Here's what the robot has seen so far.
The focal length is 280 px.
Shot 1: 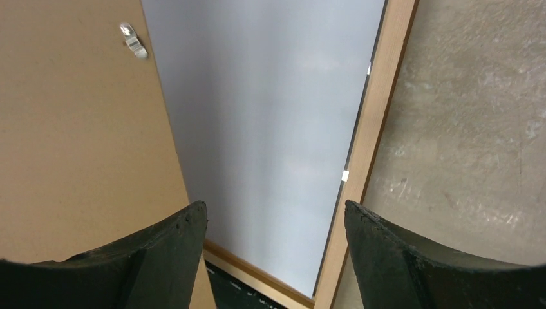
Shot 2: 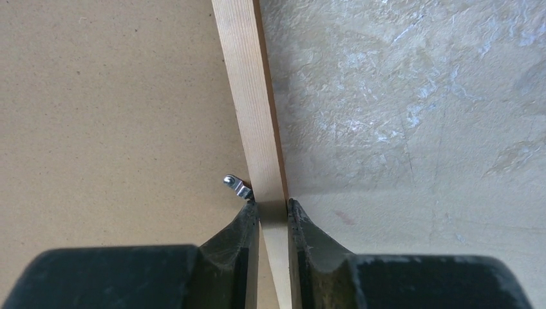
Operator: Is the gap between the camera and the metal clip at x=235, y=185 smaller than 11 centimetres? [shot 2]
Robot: nope
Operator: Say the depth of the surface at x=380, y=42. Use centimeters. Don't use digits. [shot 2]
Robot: twelve centimetres
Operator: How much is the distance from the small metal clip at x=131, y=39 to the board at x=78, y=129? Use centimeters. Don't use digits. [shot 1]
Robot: six centimetres
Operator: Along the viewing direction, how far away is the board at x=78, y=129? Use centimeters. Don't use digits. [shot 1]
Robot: seventeen centimetres
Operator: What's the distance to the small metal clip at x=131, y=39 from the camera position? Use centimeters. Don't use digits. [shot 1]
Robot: seventeen centimetres
